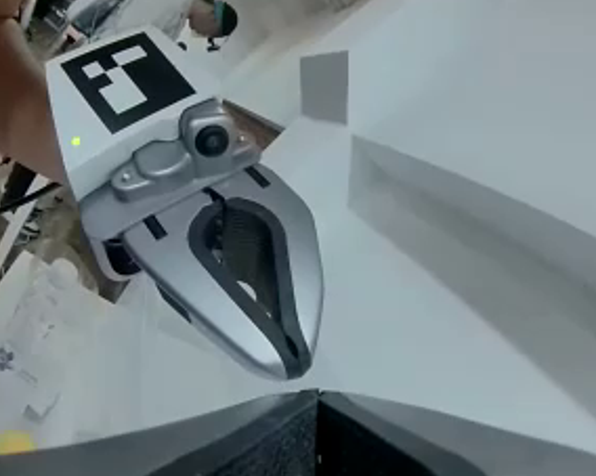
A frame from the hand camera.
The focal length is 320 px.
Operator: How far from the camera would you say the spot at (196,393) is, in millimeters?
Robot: about 661 mm
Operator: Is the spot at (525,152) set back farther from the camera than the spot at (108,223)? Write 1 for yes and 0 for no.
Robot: 1
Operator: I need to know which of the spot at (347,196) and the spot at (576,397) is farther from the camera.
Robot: the spot at (347,196)
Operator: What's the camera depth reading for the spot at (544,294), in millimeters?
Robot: about 431 mm
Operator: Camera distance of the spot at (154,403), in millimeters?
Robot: about 554 mm
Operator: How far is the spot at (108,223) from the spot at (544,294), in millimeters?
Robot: about 580 mm
